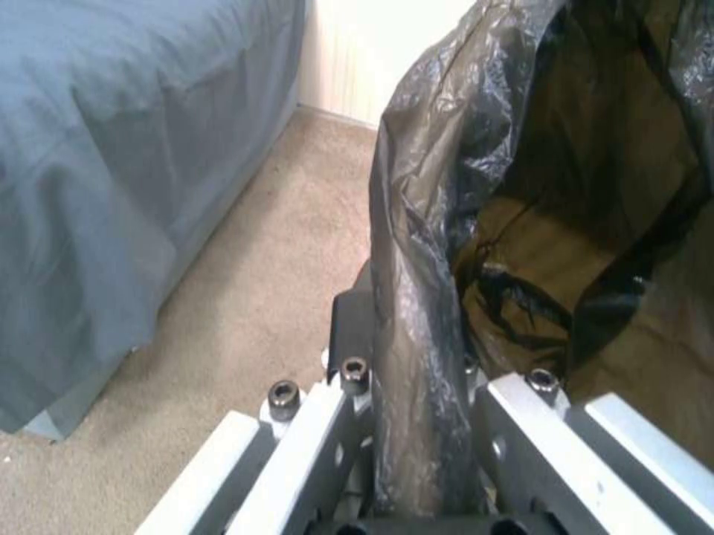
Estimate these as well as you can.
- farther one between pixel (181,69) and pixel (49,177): pixel (181,69)
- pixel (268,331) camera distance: 53.0 centimeters
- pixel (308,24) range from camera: 85.0 centimeters
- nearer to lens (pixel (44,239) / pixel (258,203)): pixel (44,239)
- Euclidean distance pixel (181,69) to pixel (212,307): 25.9 centimeters
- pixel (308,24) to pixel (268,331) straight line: 59.5 centimeters
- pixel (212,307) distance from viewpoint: 53.8 centimeters
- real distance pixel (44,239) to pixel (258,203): 45.7 centimeters
